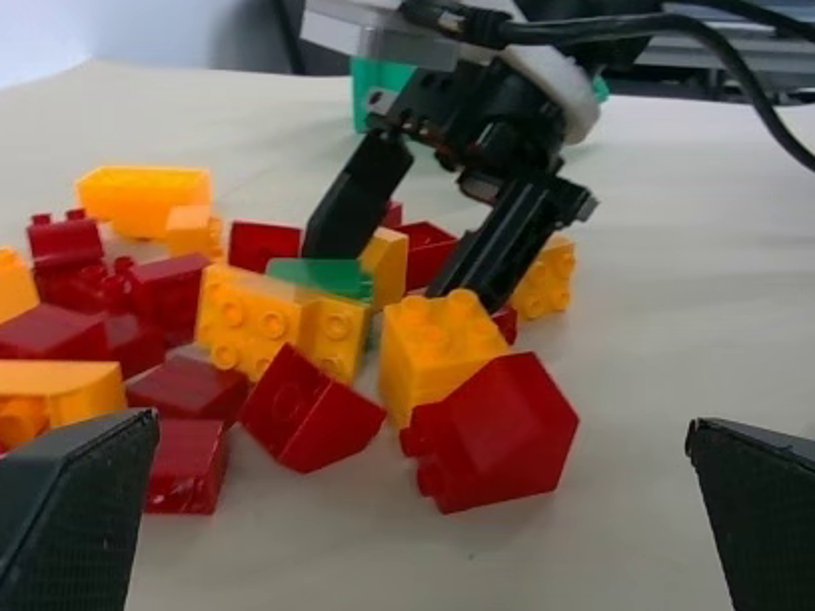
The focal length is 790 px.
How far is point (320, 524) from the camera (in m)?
0.241
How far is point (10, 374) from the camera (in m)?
0.238
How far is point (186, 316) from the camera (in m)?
0.325
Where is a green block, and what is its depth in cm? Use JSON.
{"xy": [340, 278], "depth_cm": 30.4}
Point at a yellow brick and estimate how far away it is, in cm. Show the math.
Pixel: (438, 340)
Endpoints: (380, 378), (480, 305)
Apparent span = √((480 − 380)² + (378 − 305)²) = 124 px
Actual span ≈ 4.2 cm
Depth = focal length × actual span ÷ apparent span = 790 × 4.2 ÷ 124 = 26.8 cm
